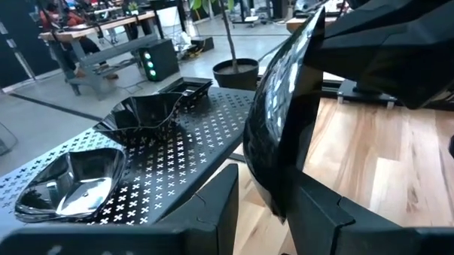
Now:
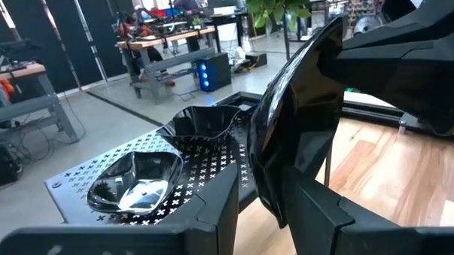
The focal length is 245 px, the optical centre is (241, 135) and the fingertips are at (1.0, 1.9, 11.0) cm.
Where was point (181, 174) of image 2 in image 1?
[126, 169]
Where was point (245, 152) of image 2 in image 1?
[194, 138]
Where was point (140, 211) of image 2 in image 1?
[83, 214]
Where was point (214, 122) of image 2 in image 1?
[158, 111]
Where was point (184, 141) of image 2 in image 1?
[127, 134]
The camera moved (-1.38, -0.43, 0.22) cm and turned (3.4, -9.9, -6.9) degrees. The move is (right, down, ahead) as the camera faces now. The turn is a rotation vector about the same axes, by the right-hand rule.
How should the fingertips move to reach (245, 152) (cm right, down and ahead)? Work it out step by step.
Same point in image 1: (194, 138)
Lens distortion: small
Without the rotation = (194, 138) rotated by (-3.4, 9.9, 6.9) degrees = (236, 149)
Parallax in x = 236 − 245 = -9 px, too small to triangulate
Estimated depth ≈ 30.0 cm
Right of the camera = (x − centre x) × depth / focal length = (245 − 241) × 30.0 / 245 = 0.5 cm
Down from the camera = (y − centre y) × depth / focal length = (152 − 135) × 30.0 / 245 = 2.1 cm
Offset = (right, down, depth) − fingertips = (0.5, 2.1, 30.0) − (1.0, 1.9, 11.0) = (-0.5, 0.2, 19.0) cm
Between the fingers? no
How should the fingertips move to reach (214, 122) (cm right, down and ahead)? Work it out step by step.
Same point in image 1: (158, 111)
Lens distortion: small
Without the rotation = (158, 111) rotated by (-3.4, 9.9, 6.9) degrees = (206, 119)
Parallax in x = 206 − 214 = -8 px, too small to triangulate
Estimated depth ≈ 34.2 cm
Right of the camera = (x − centre x) × depth / focal length = (214 − 241) × 34.2 / 245 = -3.8 cm
Down from the camera = (y − centre y) × depth / focal length = (122 − 135) × 34.2 / 245 = -1.8 cm
Offset = (right, down, depth) − fingertips = (-3.8, -1.8, 34.2) − (1.0, 1.9, 11.0) = (-4.8, -3.7, 23.2) cm
Between the fingers? no
